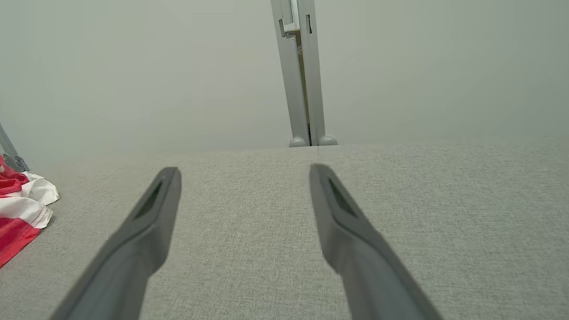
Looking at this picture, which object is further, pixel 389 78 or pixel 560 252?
pixel 389 78

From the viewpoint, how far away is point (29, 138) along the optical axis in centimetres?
94.6

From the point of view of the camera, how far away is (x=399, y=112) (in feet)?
2.316

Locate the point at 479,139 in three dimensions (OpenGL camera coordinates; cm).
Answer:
(23.2, 2.5, -42.4)

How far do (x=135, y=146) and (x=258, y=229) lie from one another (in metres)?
0.701

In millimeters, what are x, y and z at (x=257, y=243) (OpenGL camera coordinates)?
(-25, -75, -292)

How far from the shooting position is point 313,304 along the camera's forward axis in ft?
0.777

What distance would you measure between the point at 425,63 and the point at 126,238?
676mm

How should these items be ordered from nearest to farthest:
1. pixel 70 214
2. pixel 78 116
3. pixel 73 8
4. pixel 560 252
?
1. pixel 560 252
2. pixel 70 214
3. pixel 73 8
4. pixel 78 116

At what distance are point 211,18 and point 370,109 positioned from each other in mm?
388

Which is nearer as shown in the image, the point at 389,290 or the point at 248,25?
the point at 389,290

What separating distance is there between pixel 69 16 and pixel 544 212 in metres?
0.930

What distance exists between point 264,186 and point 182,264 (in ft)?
0.426

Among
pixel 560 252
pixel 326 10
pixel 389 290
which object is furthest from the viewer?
pixel 326 10

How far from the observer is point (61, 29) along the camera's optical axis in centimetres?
72.6

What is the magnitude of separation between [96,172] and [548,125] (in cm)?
81.7

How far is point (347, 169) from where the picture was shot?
1.277 feet

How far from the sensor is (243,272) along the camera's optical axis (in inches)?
10.49

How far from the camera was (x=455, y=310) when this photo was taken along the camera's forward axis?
0.225 meters

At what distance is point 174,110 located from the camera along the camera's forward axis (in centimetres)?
79.3

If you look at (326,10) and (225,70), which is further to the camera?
(225,70)

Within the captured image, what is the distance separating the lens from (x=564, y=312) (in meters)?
0.217

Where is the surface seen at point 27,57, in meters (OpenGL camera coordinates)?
(-0.713, 0.286, -0.786)
